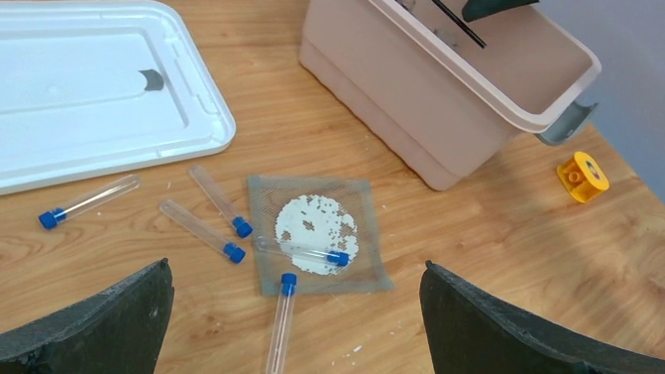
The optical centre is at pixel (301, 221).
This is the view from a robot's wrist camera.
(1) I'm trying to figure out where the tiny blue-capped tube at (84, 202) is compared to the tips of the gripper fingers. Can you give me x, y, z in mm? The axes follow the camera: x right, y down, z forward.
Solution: -177, -33, 202
